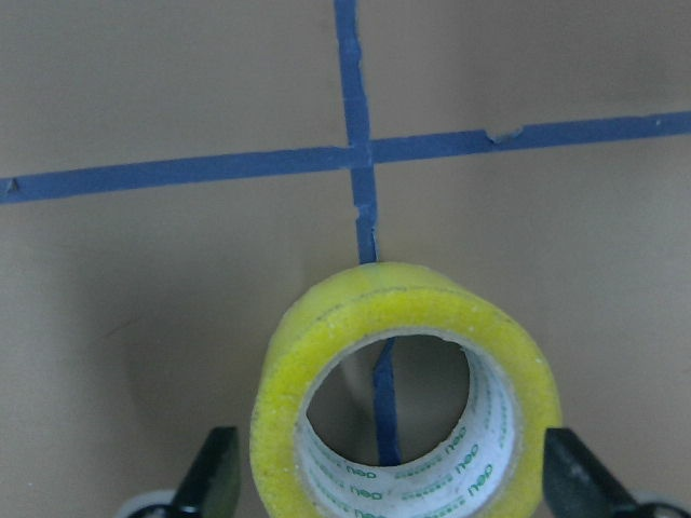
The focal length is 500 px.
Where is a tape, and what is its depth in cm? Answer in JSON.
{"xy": [483, 472], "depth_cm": 19.8}
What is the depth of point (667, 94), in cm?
21.8
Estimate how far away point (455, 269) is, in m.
0.221
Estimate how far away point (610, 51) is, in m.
0.213
